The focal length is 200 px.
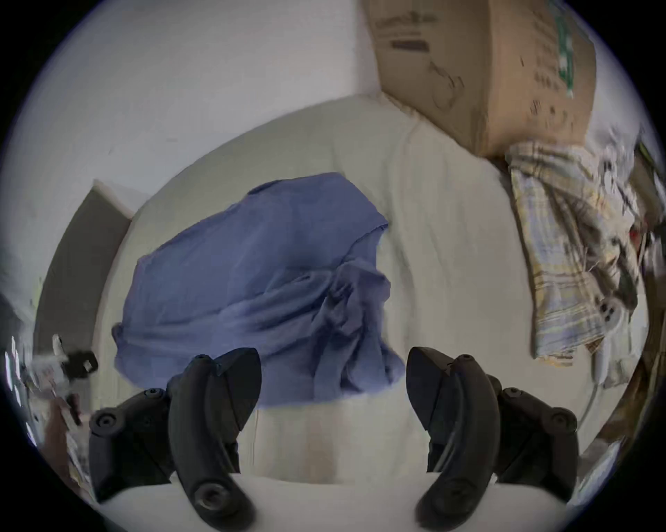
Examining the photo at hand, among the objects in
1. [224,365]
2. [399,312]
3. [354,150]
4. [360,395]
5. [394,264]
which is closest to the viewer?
[224,365]

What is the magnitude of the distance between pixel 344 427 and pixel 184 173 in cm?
103.2

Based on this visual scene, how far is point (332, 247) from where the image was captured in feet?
0.860

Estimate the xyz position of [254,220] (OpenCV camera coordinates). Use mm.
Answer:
(-136, -80, 321)

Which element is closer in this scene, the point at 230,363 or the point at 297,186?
the point at 230,363

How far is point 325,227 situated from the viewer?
279mm

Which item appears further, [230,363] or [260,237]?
[260,237]

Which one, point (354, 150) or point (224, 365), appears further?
point (354, 150)

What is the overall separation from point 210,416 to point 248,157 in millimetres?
615

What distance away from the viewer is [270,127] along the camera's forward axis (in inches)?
22.75

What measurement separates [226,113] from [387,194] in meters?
0.777

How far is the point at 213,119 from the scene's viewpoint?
0.564m

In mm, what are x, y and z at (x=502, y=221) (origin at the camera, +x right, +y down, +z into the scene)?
(255, -67, 219)

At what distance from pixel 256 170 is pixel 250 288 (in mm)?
323

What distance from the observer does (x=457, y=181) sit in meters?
0.270

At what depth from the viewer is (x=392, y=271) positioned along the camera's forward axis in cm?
23.0

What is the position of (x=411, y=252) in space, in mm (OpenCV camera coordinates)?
(98, -18, 235)

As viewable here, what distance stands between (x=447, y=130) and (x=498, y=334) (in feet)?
1.489

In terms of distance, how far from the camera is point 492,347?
159 millimetres

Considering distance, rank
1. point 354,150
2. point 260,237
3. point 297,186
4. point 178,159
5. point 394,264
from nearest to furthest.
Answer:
point 394,264 < point 260,237 < point 297,186 < point 354,150 < point 178,159

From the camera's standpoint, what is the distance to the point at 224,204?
0.393 meters

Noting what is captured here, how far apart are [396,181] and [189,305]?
0.412 meters

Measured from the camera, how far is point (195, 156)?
0.677m
